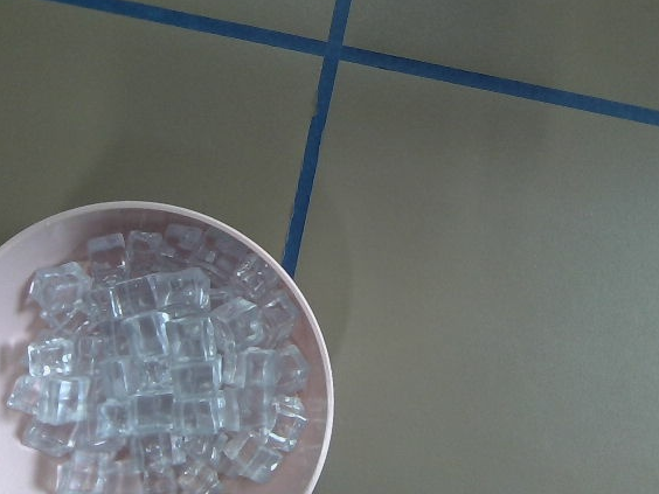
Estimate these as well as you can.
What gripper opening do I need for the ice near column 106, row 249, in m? 0.020 metres
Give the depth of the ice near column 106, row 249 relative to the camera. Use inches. 12.4 inches
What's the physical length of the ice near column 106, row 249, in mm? 28 millimetres
